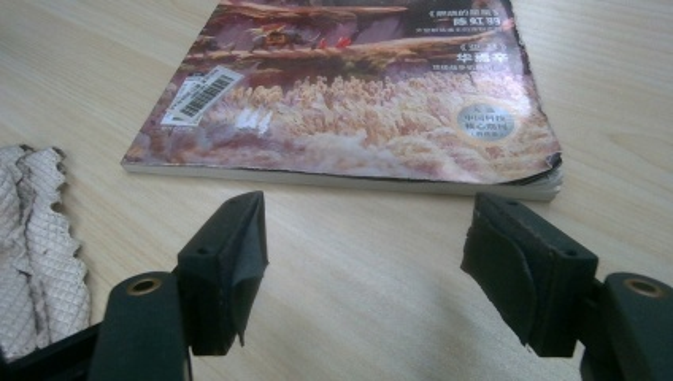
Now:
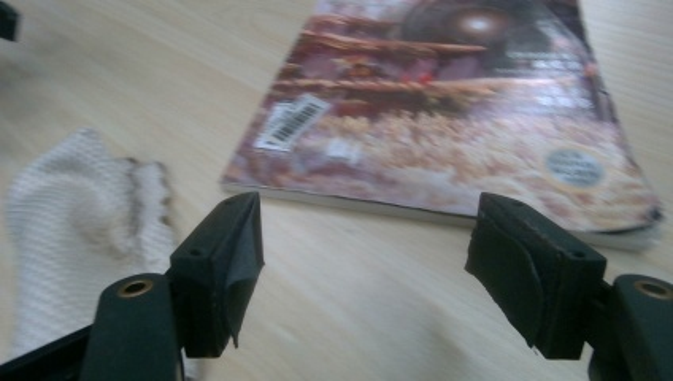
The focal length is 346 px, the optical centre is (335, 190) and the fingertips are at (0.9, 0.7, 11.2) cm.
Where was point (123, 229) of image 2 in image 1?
[7, 220]
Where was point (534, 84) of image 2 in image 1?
[452, 42]
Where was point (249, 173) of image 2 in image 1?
[153, 152]
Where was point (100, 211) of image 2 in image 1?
out of view
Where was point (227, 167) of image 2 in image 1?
[130, 147]
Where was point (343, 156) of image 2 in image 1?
[252, 127]
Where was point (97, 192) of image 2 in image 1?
out of view
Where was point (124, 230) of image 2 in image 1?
[9, 221]
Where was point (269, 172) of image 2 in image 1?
[173, 149]
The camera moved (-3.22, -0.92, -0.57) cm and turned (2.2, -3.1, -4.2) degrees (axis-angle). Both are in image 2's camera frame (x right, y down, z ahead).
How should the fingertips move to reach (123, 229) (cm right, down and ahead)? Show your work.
Same point in image 1: (7, 220)
Lens distortion: small
Corrected for the turn = (7, 220) rotated by (-2.2, 3.1, 4.2) degrees = (38, 209)
Disparity in x = 38 − 123 = -85 px
Pixels from centre = 38 − 335 = -297 px
Depth = (focal length × move right − pixels from centre × move ahead) / disparity = (346 × (-3.22) − (-297) × (-0.57)) / (-85) = (-1114.12 − 169.29) / (-85) = -1283.41 / (-85) = 15.1 cm
Right of the camera = (x − centre x) × depth / focal length = (123 − 335) × 15.1 / 346 = -9.3 cm
Down from the camera = (y − centre y) × depth / focal length = (229 − 190) × 15.1 / 346 = 1.7 cm
From the fingertips = (right, down, depth) − fingertips = (-9.3, 1.7, 15.1) − (0.9, 0.7, 11.2) = (-10.2, 1.0, 3.9) cm
Between the fingers? no
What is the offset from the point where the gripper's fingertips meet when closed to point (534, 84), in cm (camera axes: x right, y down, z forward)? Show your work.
Same point in image 1: (452, 42)
Lens distortion: small
Corrected for the turn = (452, 42) rotated by (-2.2, 3.1, 4.2) degrees = (481, 64)
Disparity in x = 481 − 534 = -53 px
Pixels from centre = 481 − 335 = 146 px
Depth = (focal length × move right − pixels from centre × move ahead) / disparity = (346 × (-3.22) − 146 × (-0.57)) / (-53) = (-1114.12 − (-83.22)) / (-53) = -1030.9 / (-53) = 19.5 cm
Right of the camera = (x − centre x) × depth / focal length = (534 − 335) × 19.5 / 346 = 11.2 cm
Down from the camera = (y − centre y) × depth / focal length = (84 − 190) × 19.5 / 346 = -6.0 cm
From the fingertips = (right, down, depth) − fingertips = (11.2, -6.0, 19.5) − (0.9, 0.7, 11.2) = (10.3, -6.7, 8.3) cm
Between the fingers? no
